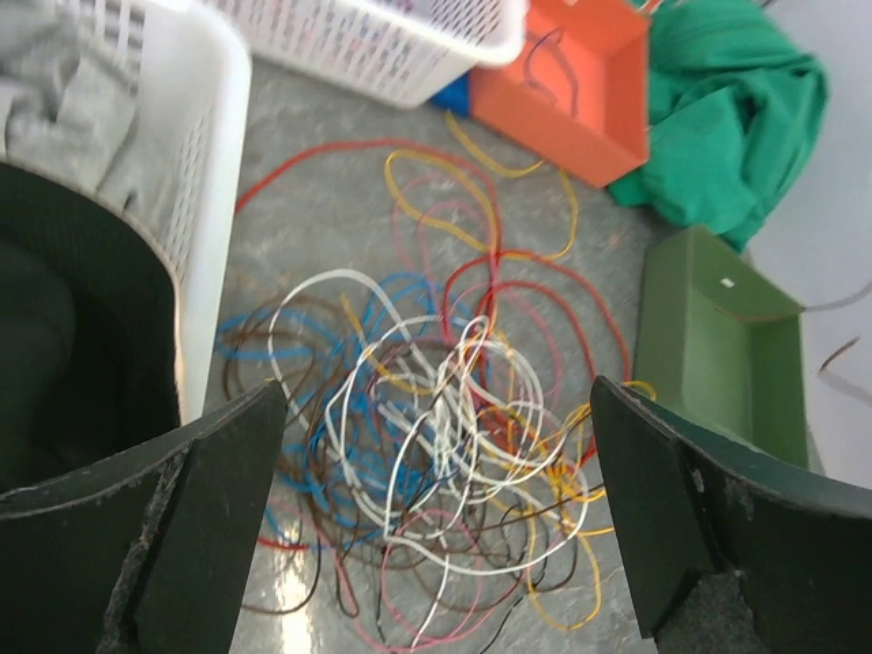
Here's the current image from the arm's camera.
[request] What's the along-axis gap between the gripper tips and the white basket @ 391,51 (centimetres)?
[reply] Roughly 28.5cm.
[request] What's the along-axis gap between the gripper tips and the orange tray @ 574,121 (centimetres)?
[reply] Roughly 36.4cm.
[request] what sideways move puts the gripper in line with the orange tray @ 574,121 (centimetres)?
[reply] Right by 11.9cm.
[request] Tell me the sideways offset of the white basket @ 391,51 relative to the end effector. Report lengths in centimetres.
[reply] Left by 3.2cm.
